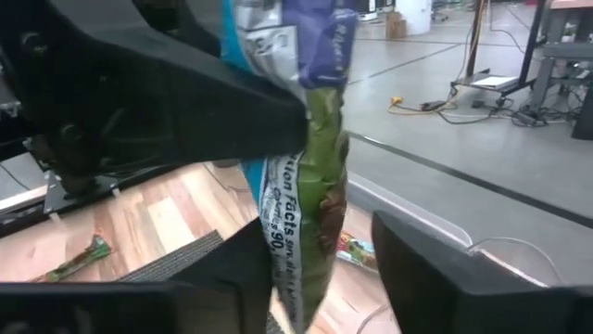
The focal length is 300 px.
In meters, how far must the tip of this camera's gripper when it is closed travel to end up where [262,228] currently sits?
0.031

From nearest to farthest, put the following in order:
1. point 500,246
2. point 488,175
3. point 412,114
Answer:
point 500,246 < point 488,175 < point 412,114

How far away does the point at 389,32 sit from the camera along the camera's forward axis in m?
5.185

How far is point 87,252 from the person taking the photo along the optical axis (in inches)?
17.46

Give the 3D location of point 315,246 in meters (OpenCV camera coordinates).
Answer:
(0.005, 0.021, 0.083)

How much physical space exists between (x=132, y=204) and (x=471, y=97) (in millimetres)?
3367

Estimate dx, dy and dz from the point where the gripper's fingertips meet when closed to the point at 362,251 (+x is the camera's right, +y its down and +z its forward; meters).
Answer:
(0.065, 0.080, 0.249)

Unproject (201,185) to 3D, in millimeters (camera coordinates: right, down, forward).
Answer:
(-194, 32, 604)

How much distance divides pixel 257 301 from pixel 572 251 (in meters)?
1.816

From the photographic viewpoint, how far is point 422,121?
2.816 m

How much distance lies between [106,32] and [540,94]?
3.325m

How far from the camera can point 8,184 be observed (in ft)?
2.789

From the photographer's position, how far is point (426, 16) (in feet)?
16.085

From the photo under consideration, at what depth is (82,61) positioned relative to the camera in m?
0.084

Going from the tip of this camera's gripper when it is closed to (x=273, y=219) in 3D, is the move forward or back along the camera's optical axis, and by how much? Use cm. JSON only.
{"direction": "back", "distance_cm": 2.7}

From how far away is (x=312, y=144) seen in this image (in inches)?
2.84

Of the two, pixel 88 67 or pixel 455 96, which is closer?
pixel 88 67

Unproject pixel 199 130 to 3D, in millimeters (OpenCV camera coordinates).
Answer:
(-27, -11, 82)

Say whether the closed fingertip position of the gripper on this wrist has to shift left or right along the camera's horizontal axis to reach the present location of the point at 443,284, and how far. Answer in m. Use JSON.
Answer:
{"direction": "right", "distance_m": 0.020}

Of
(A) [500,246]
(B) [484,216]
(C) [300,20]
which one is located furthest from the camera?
(B) [484,216]

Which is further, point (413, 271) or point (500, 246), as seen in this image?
point (500, 246)

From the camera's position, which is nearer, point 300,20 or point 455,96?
point 300,20

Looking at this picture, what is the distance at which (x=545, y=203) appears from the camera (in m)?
1.642

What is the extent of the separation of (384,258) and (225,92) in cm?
6.8

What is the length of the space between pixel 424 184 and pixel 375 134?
0.859m

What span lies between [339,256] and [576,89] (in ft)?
10.452

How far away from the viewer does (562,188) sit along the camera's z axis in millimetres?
1726
